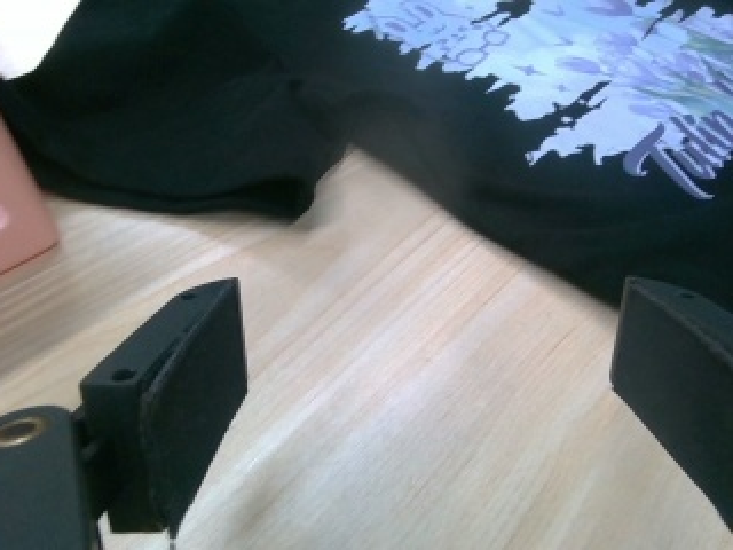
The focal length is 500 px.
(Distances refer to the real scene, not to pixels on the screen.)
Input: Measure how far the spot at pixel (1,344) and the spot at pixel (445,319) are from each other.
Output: 5.1 inches
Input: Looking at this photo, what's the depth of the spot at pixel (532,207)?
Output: 7.1 inches
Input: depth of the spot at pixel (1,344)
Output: 5.7 inches
